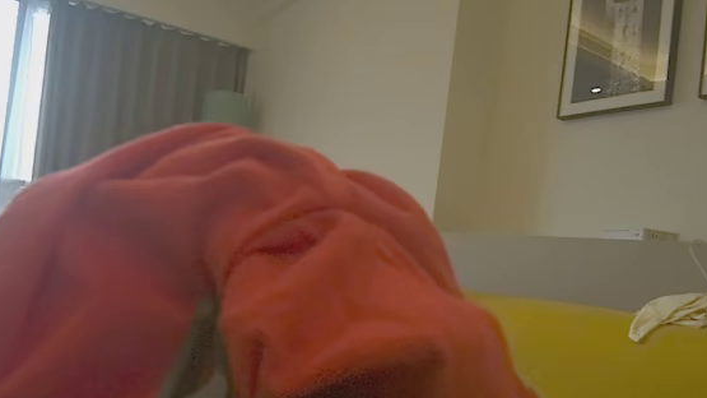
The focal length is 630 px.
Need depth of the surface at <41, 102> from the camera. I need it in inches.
135.2 in.
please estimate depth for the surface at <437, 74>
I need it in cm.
279.0 cm.
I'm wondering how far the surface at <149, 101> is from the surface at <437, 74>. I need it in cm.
194.0 cm.
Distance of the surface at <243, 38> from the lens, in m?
4.151 m.
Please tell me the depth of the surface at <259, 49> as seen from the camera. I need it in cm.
425.3 cm.
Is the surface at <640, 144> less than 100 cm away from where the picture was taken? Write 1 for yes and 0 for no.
0
